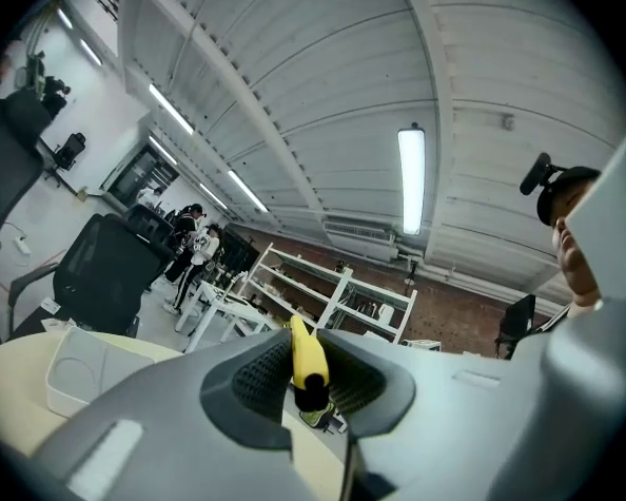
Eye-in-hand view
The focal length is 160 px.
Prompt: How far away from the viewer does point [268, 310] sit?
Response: Close to 3315mm.

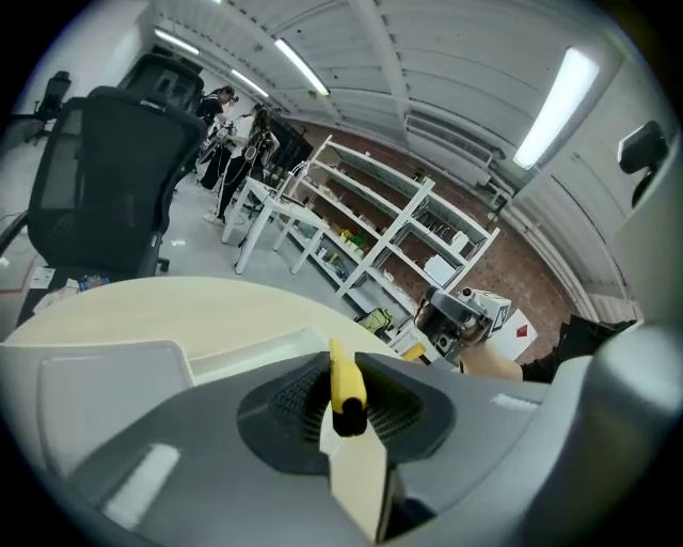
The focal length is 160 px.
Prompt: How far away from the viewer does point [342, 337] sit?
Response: Close to 434mm.

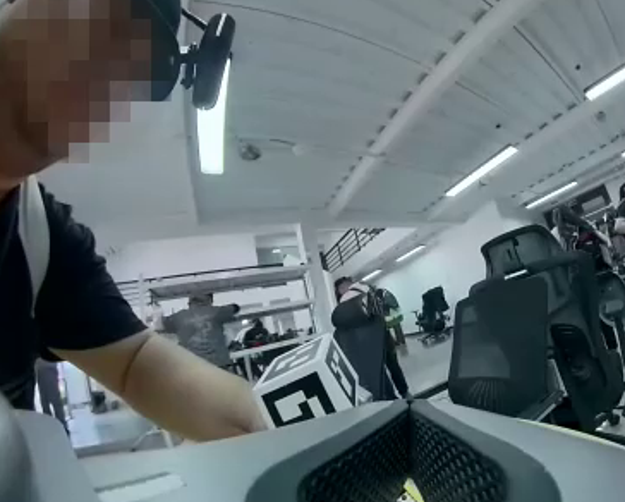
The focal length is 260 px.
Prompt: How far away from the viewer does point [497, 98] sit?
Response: Close to 2096mm.

